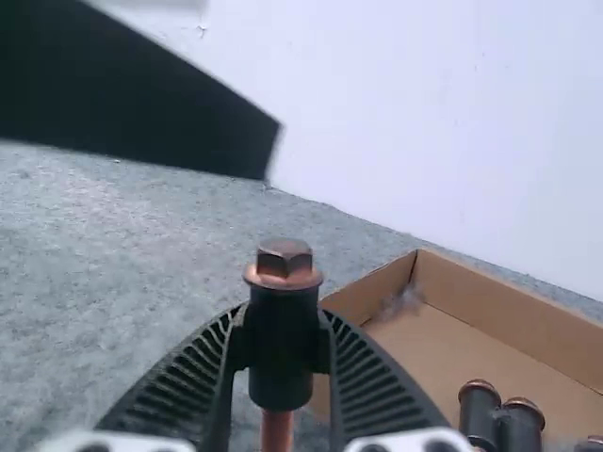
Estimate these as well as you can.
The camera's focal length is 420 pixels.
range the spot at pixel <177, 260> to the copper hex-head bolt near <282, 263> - 266 millimetres
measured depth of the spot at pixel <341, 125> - 488 millimetres
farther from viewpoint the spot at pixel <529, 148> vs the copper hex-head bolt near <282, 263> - the spot at pixel <529, 148>
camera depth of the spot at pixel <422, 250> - 321 millimetres
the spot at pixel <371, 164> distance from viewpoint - 479 millimetres
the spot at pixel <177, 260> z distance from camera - 350 millimetres
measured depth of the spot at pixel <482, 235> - 431 millimetres
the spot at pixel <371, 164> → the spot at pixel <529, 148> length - 159 millimetres
